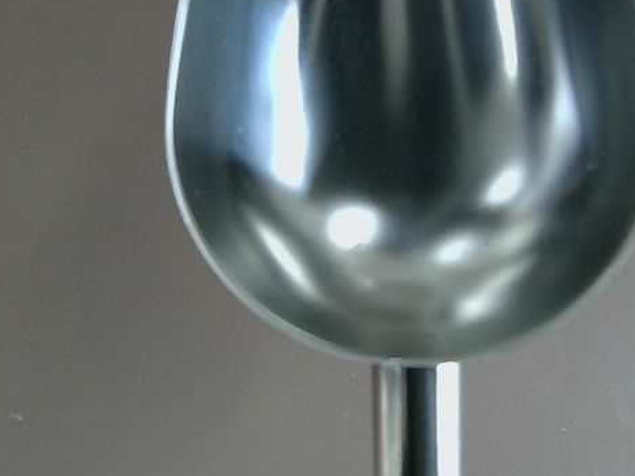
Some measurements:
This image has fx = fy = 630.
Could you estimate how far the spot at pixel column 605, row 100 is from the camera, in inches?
7.3 inches.
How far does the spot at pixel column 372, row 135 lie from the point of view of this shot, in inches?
5.5 inches.
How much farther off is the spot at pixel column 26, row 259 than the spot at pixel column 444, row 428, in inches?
7.6 inches.
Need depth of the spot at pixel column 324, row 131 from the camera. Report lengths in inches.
5.5 inches.
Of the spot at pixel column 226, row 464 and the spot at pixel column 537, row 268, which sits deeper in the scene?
The spot at pixel column 226, row 464.
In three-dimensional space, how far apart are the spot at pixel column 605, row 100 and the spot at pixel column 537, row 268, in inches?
2.8 inches.
